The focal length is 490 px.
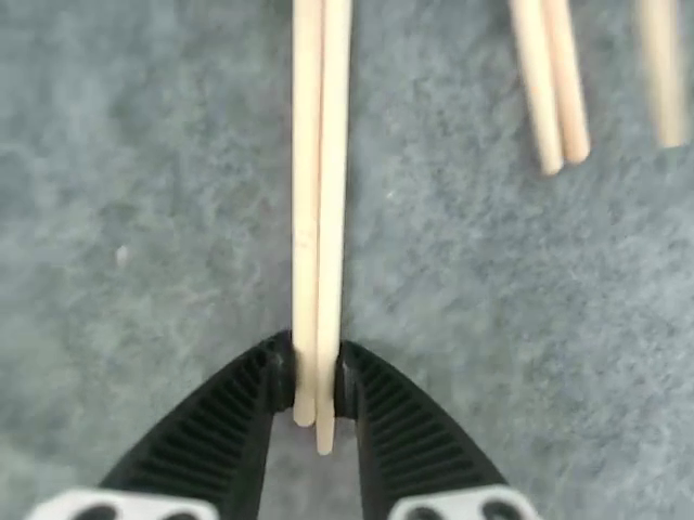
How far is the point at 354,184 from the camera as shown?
11.7cm

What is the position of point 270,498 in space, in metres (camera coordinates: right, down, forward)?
(-0.026, 0.071, 0.147)

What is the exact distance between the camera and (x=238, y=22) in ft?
0.330

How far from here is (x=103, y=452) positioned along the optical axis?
13.2 cm

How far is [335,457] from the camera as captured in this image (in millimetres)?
145

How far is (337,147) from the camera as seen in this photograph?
0.110 meters

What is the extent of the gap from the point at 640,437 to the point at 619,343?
0.129ft

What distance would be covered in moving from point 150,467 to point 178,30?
0.271 ft

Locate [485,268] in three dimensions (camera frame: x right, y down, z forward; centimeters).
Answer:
(3.4, 0.2, 13.1)

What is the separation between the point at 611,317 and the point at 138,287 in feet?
0.425

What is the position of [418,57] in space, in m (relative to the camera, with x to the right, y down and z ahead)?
(0.013, -0.045, 0.109)

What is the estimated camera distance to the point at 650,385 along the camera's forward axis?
6.12 inches

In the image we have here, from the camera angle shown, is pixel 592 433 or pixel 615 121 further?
pixel 592 433

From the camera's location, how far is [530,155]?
0.399ft

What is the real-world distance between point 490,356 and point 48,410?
0.118 m

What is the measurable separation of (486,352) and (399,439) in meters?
0.059

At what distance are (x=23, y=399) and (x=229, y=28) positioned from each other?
102 mm

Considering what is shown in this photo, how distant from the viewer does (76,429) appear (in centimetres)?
12.7

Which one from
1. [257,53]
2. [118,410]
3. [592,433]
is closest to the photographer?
[257,53]

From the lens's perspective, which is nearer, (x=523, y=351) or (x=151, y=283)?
(x=151, y=283)

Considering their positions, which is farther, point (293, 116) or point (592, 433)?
point (592, 433)

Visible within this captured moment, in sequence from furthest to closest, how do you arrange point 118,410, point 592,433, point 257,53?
point 592,433, point 118,410, point 257,53

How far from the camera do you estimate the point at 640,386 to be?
6.10 inches
